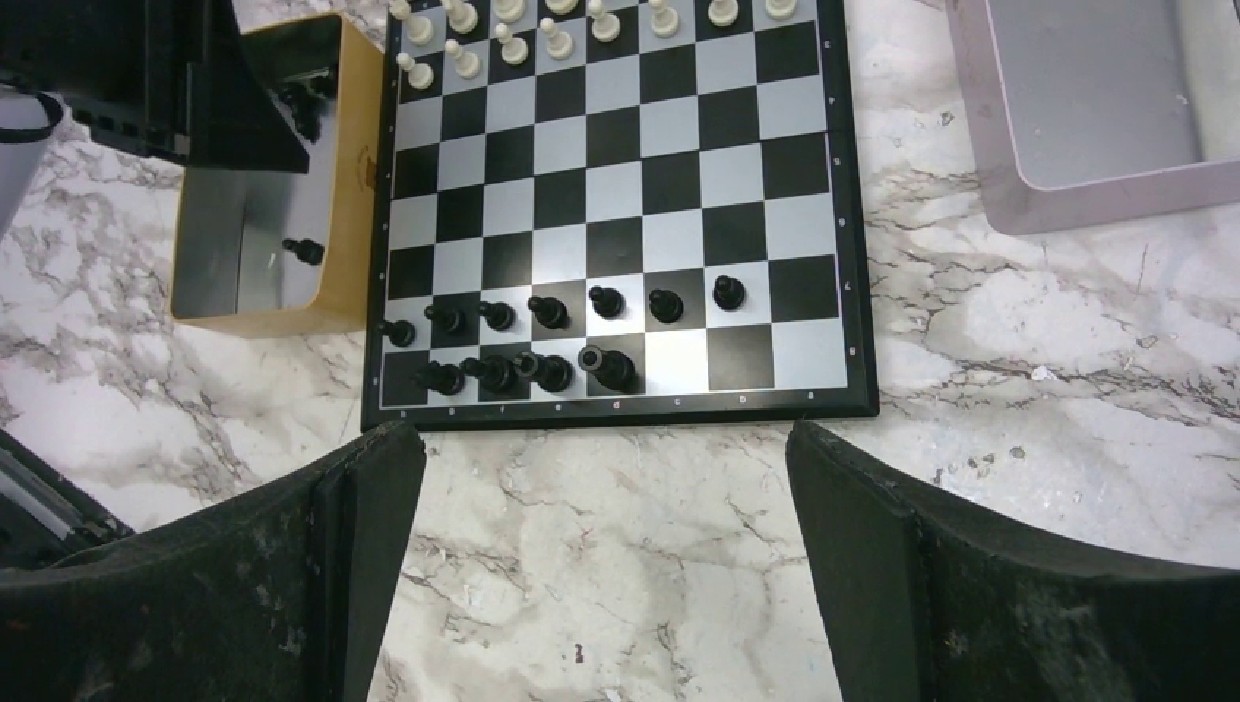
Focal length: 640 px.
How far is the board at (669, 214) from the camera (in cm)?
36.8
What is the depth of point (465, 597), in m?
0.348
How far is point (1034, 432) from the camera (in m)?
0.281
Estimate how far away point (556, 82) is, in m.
0.366
